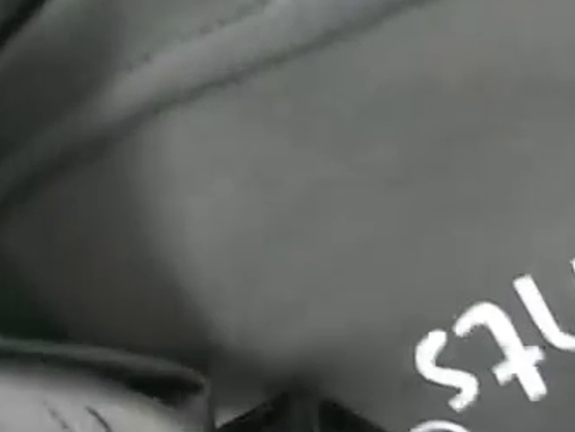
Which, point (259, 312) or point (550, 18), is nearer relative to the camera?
point (550, 18)

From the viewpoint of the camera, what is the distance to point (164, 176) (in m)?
0.13

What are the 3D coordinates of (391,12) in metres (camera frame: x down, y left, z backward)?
(-0.029, -0.015, -0.113)

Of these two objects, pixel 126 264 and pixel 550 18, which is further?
pixel 126 264

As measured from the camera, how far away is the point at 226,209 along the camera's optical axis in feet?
0.42

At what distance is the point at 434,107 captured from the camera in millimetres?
116

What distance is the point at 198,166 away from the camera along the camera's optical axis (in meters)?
0.13

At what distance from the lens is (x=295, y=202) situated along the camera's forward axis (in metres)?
0.12

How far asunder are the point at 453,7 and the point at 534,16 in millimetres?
11

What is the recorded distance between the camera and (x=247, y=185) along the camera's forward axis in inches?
4.92

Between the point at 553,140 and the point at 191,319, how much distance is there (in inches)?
2.62

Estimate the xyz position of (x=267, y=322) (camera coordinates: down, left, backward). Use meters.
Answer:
(0.018, 0.003, -0.132)

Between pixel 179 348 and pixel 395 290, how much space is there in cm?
4.0

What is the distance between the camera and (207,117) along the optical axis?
0.12 metres

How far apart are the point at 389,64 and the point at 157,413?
0.232 ft

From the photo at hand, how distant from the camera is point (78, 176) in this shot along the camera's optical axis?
131 mm

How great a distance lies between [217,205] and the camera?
0.13 m

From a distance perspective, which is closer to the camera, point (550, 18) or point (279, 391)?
point (550, 18)

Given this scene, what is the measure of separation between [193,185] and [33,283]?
0.116 feet

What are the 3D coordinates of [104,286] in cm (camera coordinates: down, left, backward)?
(1.2, 3.1, -13.6)
